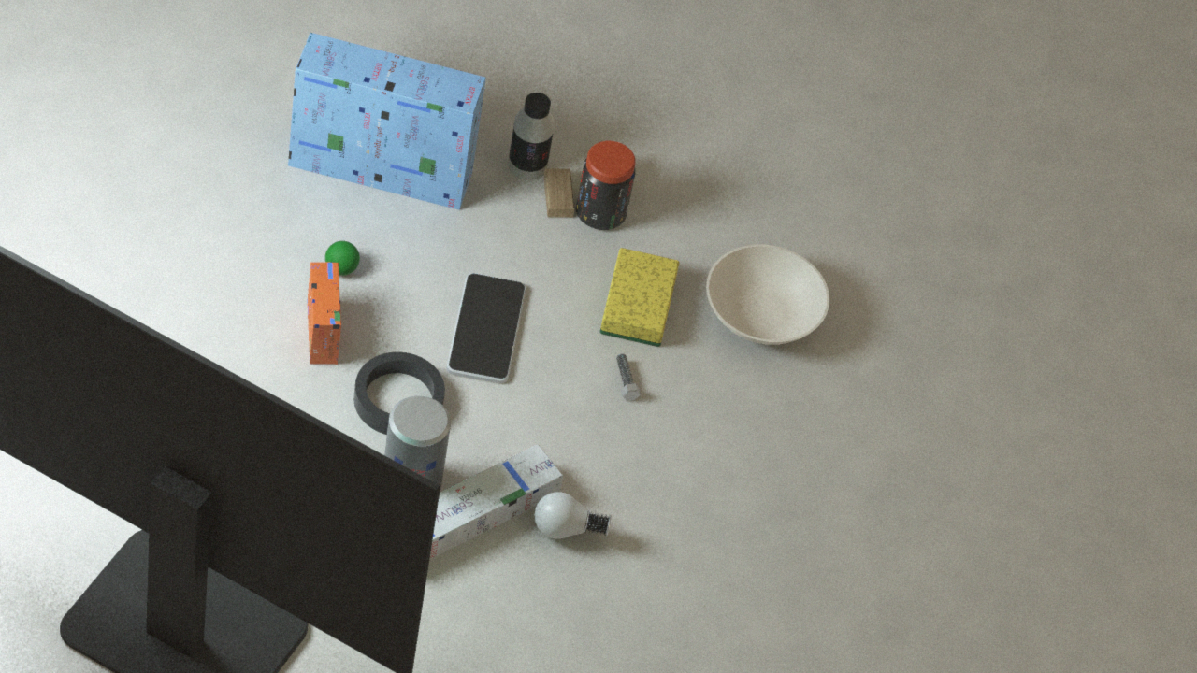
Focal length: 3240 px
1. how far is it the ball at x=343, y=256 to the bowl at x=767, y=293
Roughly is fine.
0.5 m.
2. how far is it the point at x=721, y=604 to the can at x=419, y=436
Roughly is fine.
0.4 m.
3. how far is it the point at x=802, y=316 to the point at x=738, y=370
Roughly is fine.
0.1 m.
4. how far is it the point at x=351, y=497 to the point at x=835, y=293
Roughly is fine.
0.9 m.
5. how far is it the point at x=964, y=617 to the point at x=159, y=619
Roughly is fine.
0.9 m.
